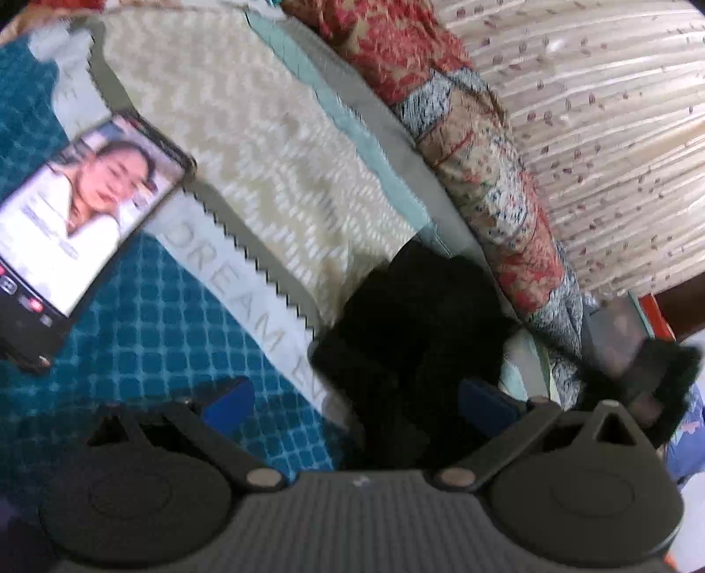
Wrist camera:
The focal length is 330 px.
Camera-to-spot at pixel column 347, row 256 range? Reply in plain English.
Answer:
From the lens, the spot at pixel column 347, row 256 is about 0.255 meters away.
From the camera's point of view, which is nearer: the spot at pixel column 292, row 117 or the spot at pixel column 607, row 500? Reply in plain English.
Answer:
Looking at the spot at pixel column 292, row 117 and the spot at pixel column 607, row 500, the camera sits closer to the spot at pixel column 607, row 500.
checking depth order, the spot at pixel column 295, row 281 or the spot at pixel column 329, row 197 nearer the camera? Reply in plain English.
Answer:
Of the spot at pixel column 295, row 281 and the spot at pixel column 329, row 197, nearest the camera position is the spot at pixel column 295, row 281.
Hey, which is nearer the camera, the spot at pixel column 90, row 355 or the spot at pixel column 199, row 125? Reply in plain English.
Answer:
Weighing the spot at pixel column 90, row 355 against the spot at pixel column 199, row 125 for camera distance, the nearer is the spot at pixel column 90, row 355.
Using depth, how far is the spot at pixel column 329, row 197 from the spot at pixel column 199, row 125? Reply in plain English.
Answer:
Measured in 3D, the distance from the spot at pixel column 329, row 197 to the spot at pixel column 199, row 125 is 0.122 meters.
What's the distance between the spot at pixel column 90, row 355 and the spot at pixel column 607, row 500? Reply in plain English.
Answer:
Measured point to point, the spot at pixel column 90, row 355 and the spot at pixel column 607, row 500 are 0.166 meters apart.
